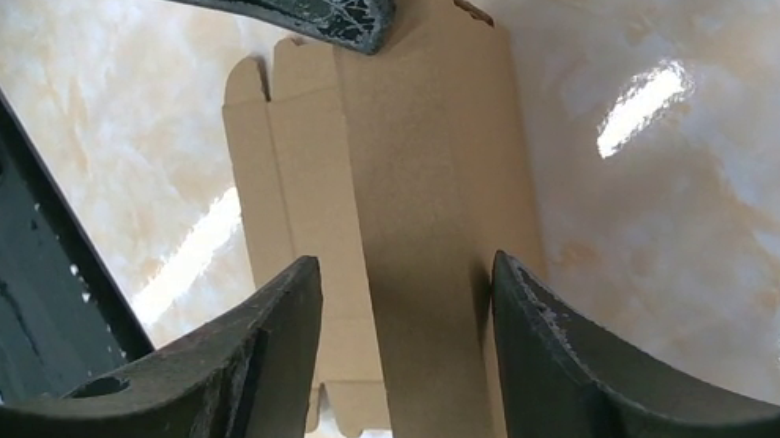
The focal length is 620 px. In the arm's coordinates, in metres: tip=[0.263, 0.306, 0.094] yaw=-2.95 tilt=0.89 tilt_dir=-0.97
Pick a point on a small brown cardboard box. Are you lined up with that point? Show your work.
Small brown cardboard box: pixel (382, 166)
Where the gripper would land if lowered straight down: (406, 270)
Offset right in the image: about -0.002 m
Offset up in the image: about 0.026 m
Image right, in the arm's axes = (cos(yaw), sin(yaw)) = (cos(-2.95), sin(-2.95)) = (-0.982, -0.190)
Image up, in the arm's axes = (-sin(yaw), cos(yaw)) = (0.190, -0.982)
Move = offset right * image right + offset up * image up = -0.002 * (-0.982, -0.190) + 0.026 * (0.190, -0.982) = (0.007, -0.025) m
Target = tip + move = (0.263, 0.306) + (0.007, -0.025) = (0.270, 0.281) m
Distance to move = sqrt(0.007^2 + (-0.025)^2) = 0.026 m
Lined up (within 0.02 m)? 0.026 >= 0.02, so no
